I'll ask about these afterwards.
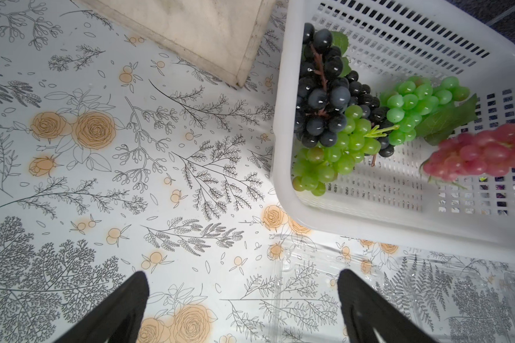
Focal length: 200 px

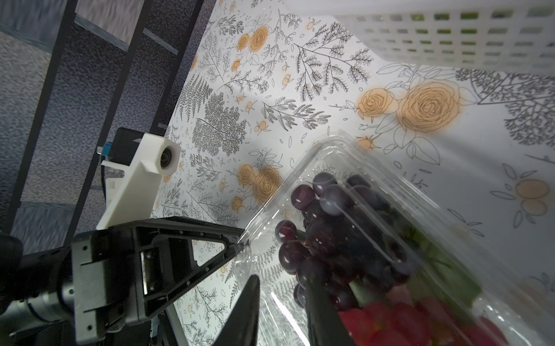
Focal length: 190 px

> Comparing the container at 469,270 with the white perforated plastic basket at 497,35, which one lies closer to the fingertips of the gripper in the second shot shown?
the container
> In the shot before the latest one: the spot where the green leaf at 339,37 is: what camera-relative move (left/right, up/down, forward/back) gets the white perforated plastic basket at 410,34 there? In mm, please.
104 millimetres to the left, 20 millimetres down, 24 millimetres back
